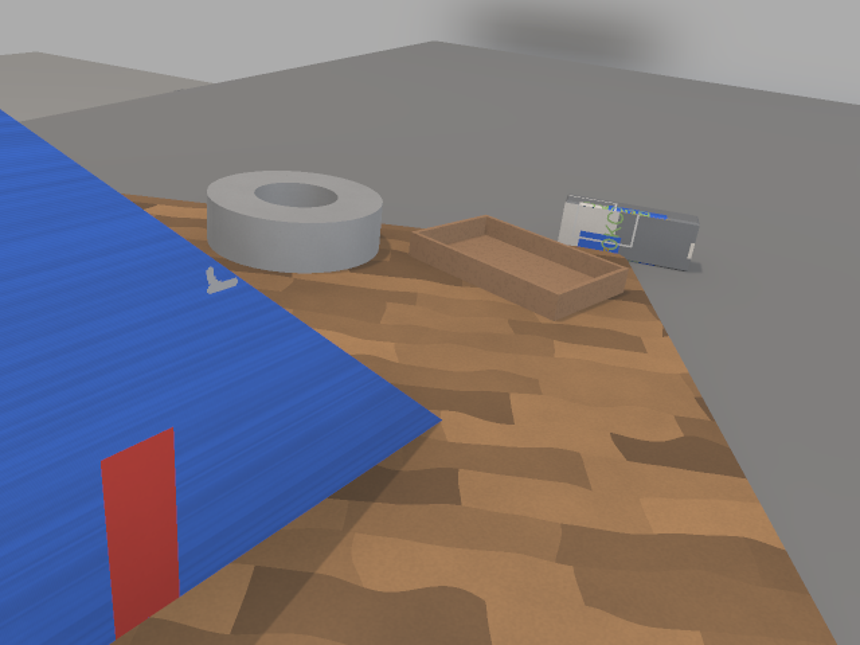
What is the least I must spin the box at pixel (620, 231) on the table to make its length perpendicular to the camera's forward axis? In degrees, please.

14

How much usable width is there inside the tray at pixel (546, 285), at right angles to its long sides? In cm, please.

4

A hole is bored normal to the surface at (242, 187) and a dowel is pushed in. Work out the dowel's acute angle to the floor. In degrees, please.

90

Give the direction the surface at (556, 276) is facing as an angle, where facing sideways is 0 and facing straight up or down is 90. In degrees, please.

90

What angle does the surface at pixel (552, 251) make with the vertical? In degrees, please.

1

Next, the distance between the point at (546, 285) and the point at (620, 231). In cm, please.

6

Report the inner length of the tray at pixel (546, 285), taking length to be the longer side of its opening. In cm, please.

7

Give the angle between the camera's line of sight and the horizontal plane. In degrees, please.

25

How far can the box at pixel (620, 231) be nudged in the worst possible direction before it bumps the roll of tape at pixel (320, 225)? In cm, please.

8

